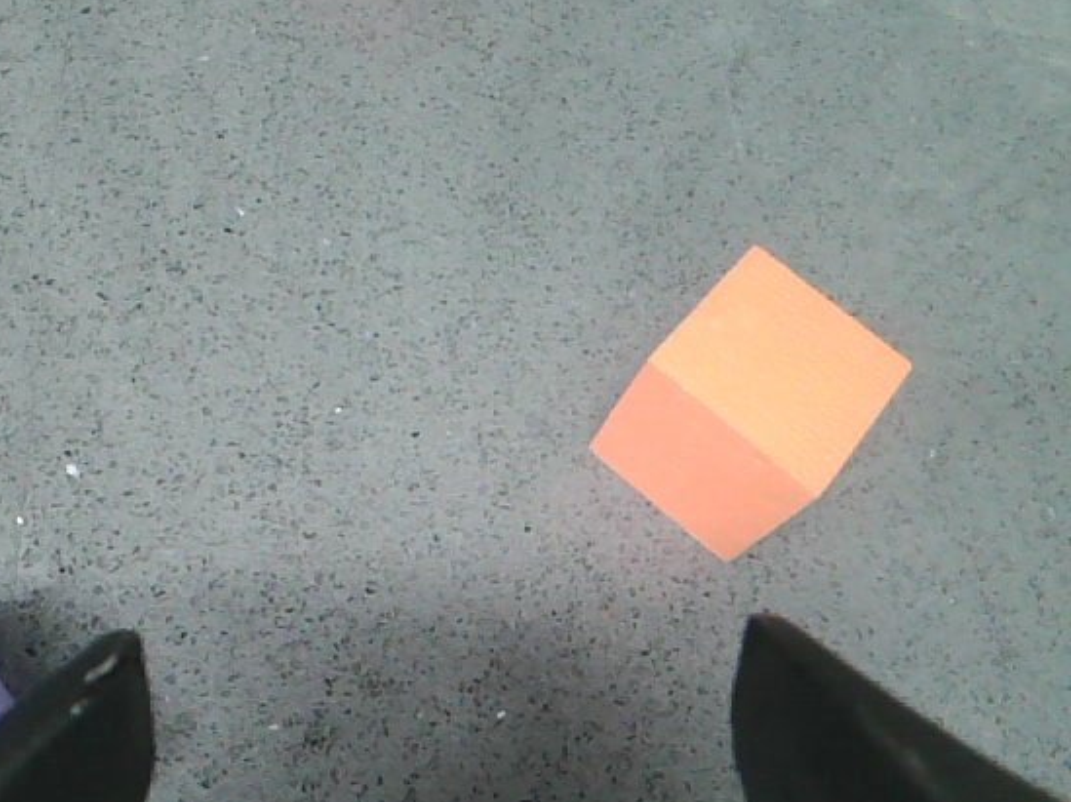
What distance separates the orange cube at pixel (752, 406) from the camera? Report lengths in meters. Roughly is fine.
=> 0.27 meters
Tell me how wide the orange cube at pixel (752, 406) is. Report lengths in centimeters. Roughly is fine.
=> 6 centimeters
